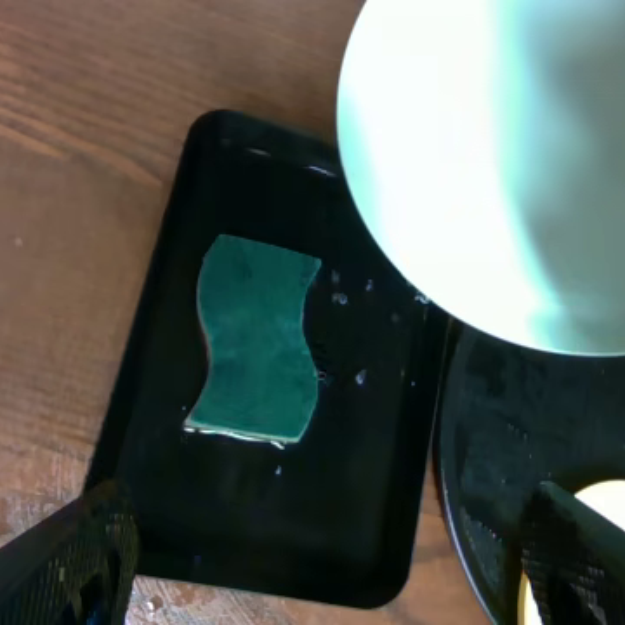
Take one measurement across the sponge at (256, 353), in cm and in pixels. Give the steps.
Real span: about 11.9 cm
Endpoints: (249, 439), (266, 243)
Apparent span = sqrt((266 - 249)^2 + (439 - 243)^2) = 197 px
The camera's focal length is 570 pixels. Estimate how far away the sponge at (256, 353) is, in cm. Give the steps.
Depth = focal length * real span / apparent span = 570 * 11.9 / 197 = 34.4 cm
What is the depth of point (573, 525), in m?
0.08
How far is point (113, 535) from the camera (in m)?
0.09
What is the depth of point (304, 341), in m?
0.35
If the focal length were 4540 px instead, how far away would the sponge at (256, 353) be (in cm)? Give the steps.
Depth = focal length * real span / apparent span = 4540 * 11.9 / 197 = 274.2 cm
